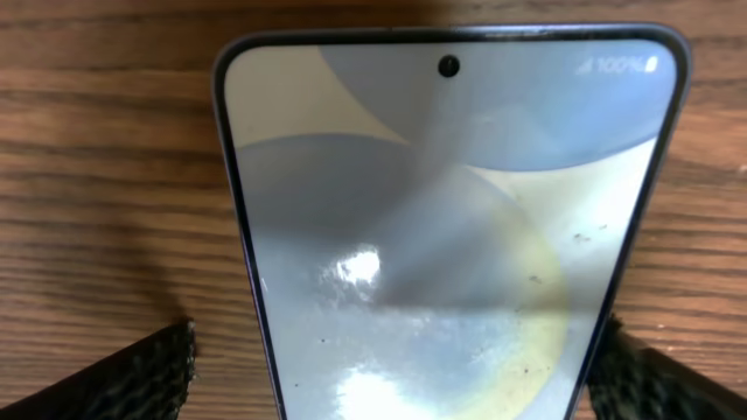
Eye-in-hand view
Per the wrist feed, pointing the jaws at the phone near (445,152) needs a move up.
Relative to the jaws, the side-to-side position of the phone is 1.3 centimetres right.
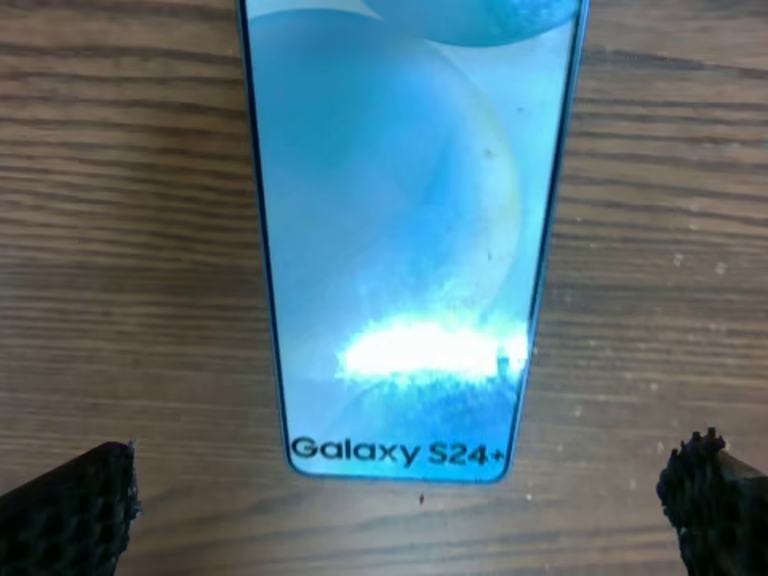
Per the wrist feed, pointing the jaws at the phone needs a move up.
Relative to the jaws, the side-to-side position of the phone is 0.5 centimetres right.
